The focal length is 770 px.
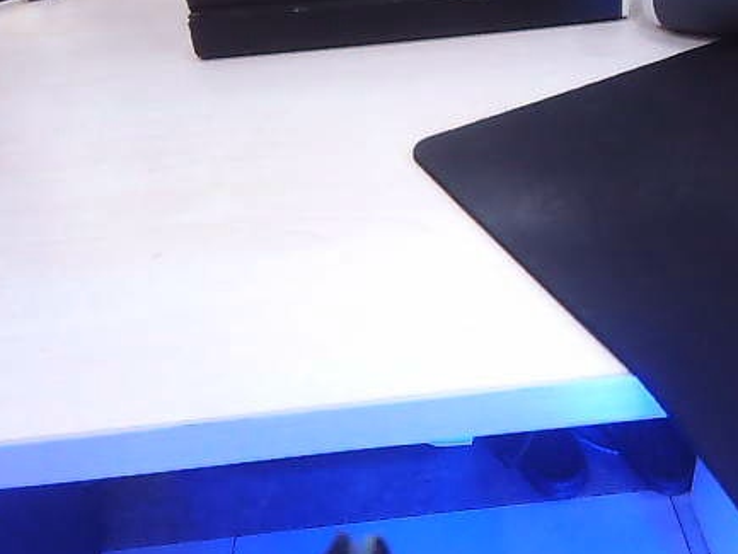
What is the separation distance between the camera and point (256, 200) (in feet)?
1.240

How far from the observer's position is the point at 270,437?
28.2cm

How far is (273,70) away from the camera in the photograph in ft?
1.602

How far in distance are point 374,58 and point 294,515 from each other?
0.794 m

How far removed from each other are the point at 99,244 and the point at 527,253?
19.6cm

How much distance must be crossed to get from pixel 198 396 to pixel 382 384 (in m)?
0.066

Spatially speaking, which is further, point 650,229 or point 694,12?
point 694,12

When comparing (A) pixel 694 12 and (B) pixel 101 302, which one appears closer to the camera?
(B) pixel 101 302

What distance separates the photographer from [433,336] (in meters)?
0.291

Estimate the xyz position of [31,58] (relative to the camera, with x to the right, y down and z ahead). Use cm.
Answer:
(-23.1, -15.1, 55.0)

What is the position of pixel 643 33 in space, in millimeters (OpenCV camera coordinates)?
(171, -152, 464)

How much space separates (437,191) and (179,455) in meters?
0.162

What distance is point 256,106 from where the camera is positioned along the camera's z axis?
0.453m

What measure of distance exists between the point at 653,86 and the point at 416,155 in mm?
140

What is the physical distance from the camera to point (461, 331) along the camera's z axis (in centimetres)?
29.2

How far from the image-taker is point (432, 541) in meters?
1.059

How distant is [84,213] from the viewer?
38.9cm

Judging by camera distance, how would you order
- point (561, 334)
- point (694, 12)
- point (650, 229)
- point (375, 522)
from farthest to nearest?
1. point (375, 522)
2. point (694, 12)
3. point (650, 229)
4. point (561, 334)

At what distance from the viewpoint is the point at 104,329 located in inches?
12.67

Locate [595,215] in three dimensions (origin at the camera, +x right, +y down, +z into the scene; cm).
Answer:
(9.8, -2.7, 32.8)

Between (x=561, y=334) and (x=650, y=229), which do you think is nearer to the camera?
(x=561, y=334)

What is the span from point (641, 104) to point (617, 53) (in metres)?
0.069

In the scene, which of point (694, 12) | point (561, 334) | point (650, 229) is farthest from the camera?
point (694, 12)
